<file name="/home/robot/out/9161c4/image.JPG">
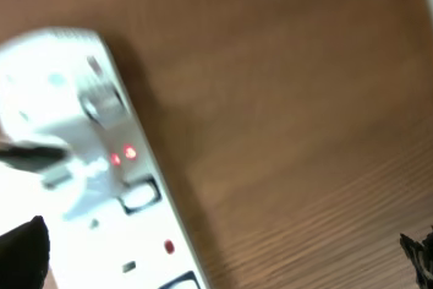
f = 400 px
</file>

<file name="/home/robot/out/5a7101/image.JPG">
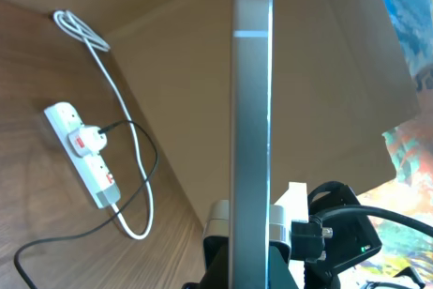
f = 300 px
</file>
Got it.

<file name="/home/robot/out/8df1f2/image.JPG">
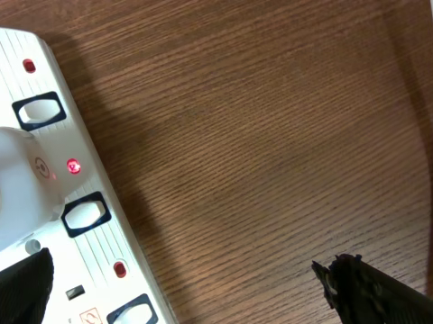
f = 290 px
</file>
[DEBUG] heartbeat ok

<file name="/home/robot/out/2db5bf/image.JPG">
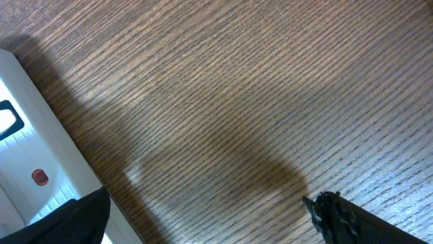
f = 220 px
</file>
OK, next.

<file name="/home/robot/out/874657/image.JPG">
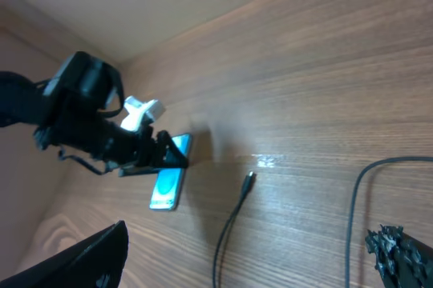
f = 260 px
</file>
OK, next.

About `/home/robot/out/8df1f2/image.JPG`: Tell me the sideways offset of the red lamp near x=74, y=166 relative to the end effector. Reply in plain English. Lining my fingers up with the red lamp near x=74, y=166 takes a sideways move of 5.8 cm to the left.
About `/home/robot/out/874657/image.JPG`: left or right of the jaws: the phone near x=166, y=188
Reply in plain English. To bring the tool in line with the phone near x=166, y=188, nudge it left.
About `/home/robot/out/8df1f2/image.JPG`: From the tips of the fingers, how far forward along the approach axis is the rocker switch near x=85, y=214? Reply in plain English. Only counting the approach direction, the rocker switch near x=85, y=214 is forward of the fingertip plane by 4.3 cm.
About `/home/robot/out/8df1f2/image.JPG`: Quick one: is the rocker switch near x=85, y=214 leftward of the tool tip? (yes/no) yes
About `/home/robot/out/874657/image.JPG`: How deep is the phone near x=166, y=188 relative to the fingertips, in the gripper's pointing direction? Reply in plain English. The remaining forward travel before the fingers are even with the phone near x=166, y=188 is 31.6 cm.
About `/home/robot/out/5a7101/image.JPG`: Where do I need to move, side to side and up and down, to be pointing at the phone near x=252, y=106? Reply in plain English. Along its own axes, the gripper should go toward the phone near x=252, y=106 by 0.1 cm to the right and 5.3 cm up.
